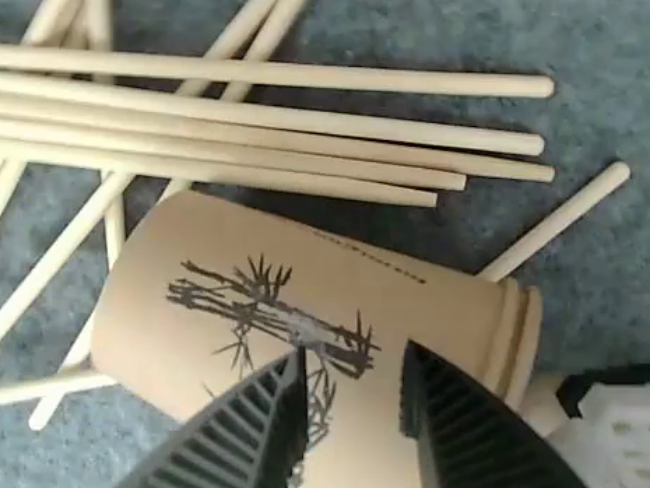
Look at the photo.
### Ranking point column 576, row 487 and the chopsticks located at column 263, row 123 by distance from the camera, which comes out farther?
The chopsticks located at column 263, row 123

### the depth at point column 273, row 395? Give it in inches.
4.4 inches

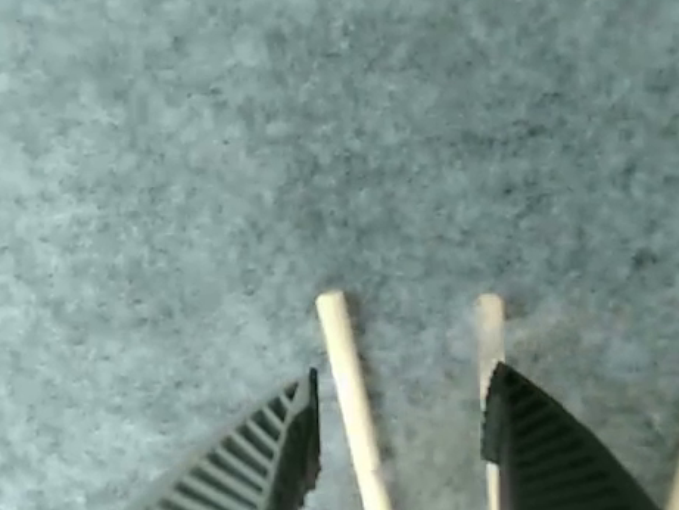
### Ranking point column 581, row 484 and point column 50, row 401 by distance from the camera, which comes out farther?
Point column 50, row 401

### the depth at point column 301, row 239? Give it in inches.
5.6 inches

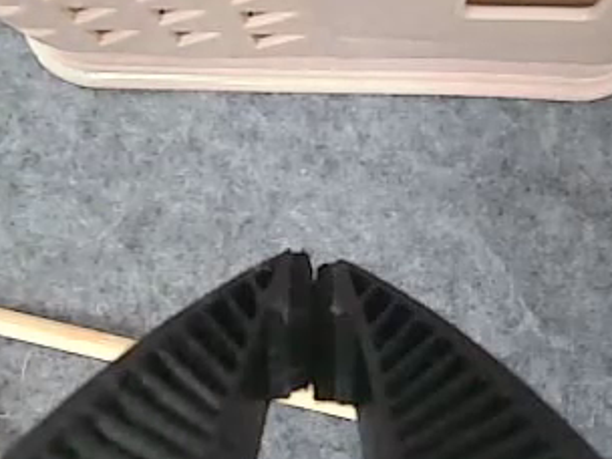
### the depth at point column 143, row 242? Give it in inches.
8.1 inches

